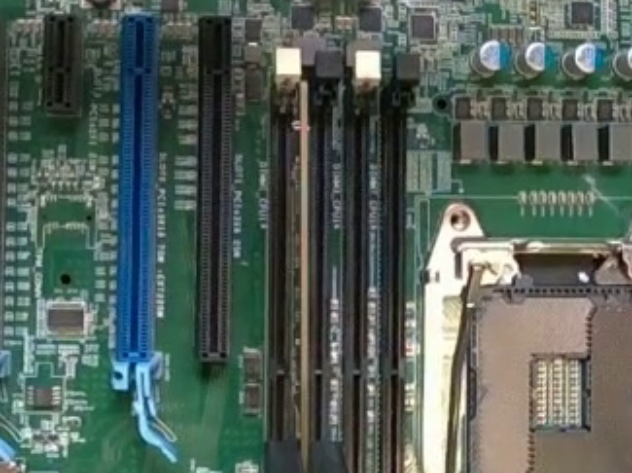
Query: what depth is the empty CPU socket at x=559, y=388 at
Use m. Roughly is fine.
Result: 0.22 metres
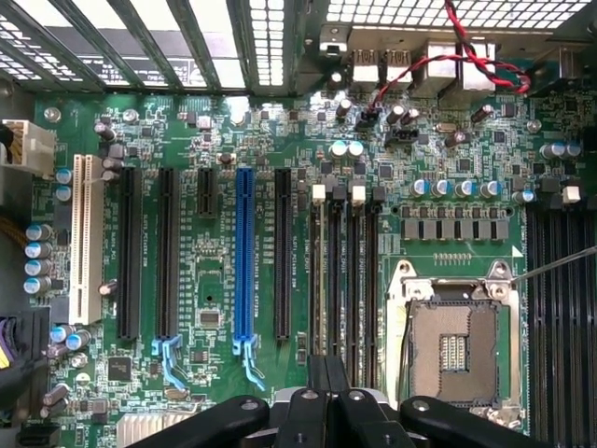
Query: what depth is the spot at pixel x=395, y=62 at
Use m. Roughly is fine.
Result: 0.19 metres
